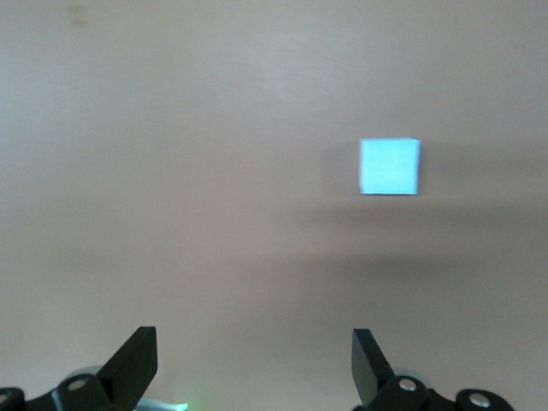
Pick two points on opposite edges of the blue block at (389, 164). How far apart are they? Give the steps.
True span ≈ 6.4 cm
Edges: (389, 139), (389, 194)
Apparent span = 194 - 139 = 55 px
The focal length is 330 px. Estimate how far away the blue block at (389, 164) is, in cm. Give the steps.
Depth = focal length × true span / apparent span = 330 × 6.4 / 55 = 38.4 cm
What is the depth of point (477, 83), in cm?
38.4
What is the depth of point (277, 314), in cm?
52.0
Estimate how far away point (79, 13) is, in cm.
44.7
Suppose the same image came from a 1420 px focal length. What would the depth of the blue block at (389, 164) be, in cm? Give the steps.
Depth = focal length × true span / apparent span = 1420 × 6.4 / 55 = 165.2 cm
